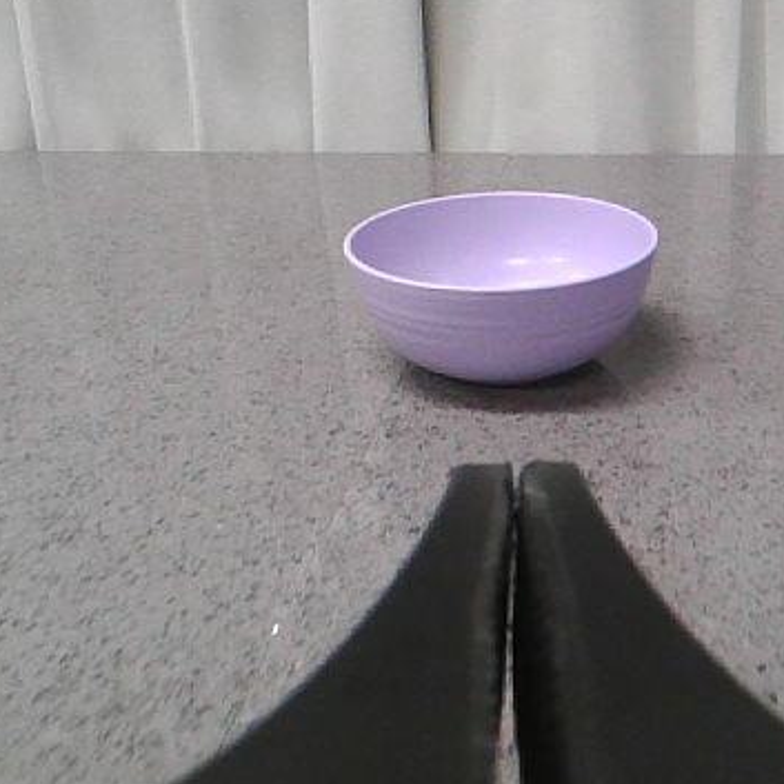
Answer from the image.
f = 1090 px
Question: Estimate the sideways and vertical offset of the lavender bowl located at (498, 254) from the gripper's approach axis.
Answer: 0.004 meters left, 0.110 meters down

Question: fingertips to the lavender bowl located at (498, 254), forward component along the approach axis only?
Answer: 0.388 meters

